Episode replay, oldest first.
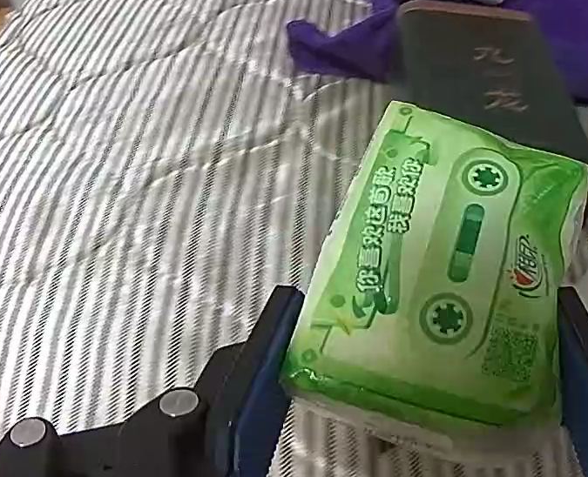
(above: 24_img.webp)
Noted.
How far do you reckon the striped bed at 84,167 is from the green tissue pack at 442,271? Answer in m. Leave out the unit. 0.227
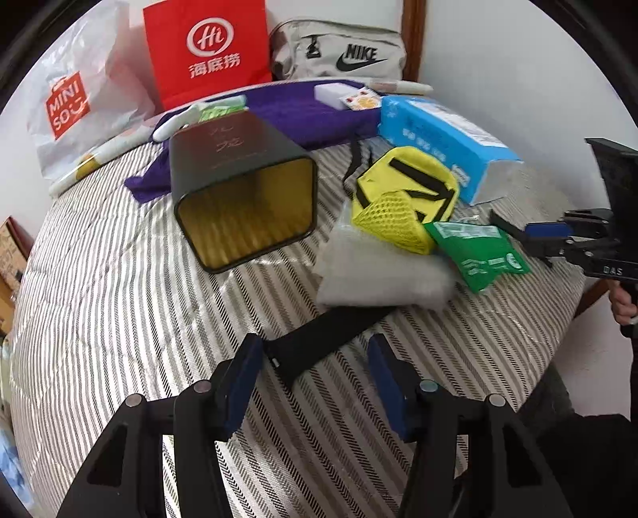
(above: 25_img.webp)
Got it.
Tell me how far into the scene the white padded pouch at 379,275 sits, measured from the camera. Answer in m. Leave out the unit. 0.141
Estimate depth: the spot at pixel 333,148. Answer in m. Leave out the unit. 0.247
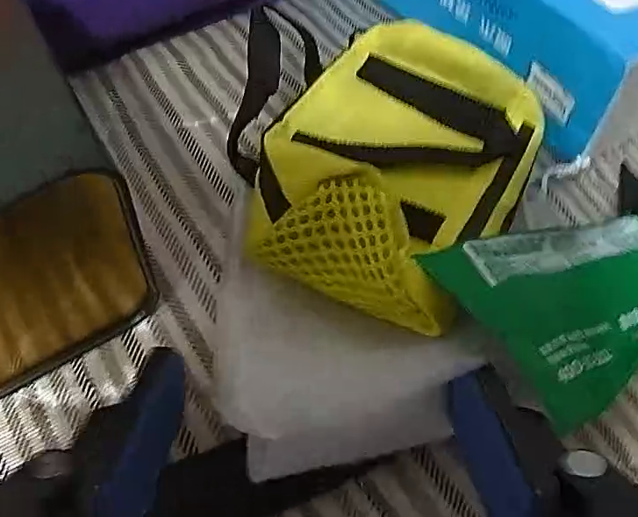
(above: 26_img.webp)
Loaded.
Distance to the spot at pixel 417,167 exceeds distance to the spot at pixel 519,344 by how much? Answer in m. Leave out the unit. 0.035
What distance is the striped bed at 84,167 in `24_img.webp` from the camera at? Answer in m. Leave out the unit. 0.274
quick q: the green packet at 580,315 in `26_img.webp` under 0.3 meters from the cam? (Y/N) Y
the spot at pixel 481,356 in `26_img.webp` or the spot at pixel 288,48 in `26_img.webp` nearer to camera spot at pixel 481,356 in `26_img.webp`
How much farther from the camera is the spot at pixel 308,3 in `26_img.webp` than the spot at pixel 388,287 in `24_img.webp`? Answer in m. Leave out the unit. 0.130
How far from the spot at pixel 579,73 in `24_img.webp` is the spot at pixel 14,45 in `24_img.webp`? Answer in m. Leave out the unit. 0.390
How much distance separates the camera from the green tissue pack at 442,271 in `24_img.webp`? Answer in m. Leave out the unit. 0.103
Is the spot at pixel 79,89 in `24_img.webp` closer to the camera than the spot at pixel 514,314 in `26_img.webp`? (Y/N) N
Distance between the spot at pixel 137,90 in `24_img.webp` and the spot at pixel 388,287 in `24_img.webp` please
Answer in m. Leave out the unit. 0.253
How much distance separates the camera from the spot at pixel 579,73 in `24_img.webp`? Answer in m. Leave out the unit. 0.272
